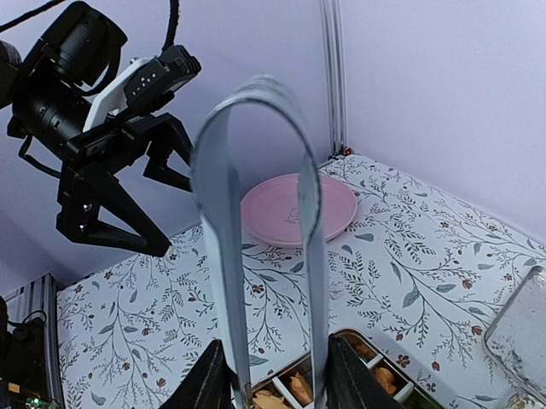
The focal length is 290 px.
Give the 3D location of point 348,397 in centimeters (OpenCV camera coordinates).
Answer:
(2.0, 5.1, 6.3)

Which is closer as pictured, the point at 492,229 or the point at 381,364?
the point at 381,364

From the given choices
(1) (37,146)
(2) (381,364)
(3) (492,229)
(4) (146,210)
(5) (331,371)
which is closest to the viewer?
(5) (331,371)

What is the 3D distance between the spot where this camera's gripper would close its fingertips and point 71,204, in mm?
161

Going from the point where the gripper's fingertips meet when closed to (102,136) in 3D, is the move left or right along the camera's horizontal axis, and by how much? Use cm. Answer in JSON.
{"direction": "left", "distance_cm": 12.8}

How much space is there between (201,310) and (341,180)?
14.69 inches

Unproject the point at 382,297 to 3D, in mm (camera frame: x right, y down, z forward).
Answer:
(139, 122, 340)

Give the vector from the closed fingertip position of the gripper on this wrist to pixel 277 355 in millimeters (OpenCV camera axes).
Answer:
(3, 121, 204)

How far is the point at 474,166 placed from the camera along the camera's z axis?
43.9cm

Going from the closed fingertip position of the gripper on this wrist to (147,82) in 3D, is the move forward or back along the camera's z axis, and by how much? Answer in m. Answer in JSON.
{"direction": "forward", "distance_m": 0.074}

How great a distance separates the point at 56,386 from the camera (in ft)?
0.837

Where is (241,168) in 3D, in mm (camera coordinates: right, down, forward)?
(-66, -70, 596)

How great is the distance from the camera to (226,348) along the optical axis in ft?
0.230

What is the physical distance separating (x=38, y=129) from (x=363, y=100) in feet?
1.984

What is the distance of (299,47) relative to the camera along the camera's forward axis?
553 millimetres

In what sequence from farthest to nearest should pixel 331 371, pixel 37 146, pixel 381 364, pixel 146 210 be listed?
pixel 146 210 > pixel 37 146 > pixel 381 364 > pixel 331 371

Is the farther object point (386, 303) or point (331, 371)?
point (386, 303)

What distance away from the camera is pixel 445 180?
1.661ft

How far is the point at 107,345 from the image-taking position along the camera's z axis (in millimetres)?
318

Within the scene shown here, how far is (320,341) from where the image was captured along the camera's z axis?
0.237ft

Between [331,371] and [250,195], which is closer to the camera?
[331,371]

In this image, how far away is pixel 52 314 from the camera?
1.185 feet

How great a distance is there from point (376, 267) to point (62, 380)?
0.468m

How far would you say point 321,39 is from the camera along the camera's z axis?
575mm

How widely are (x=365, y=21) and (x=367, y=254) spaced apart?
1.511ft

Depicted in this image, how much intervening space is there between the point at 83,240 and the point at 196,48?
39.4 centimetres

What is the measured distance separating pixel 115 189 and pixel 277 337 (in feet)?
0.813
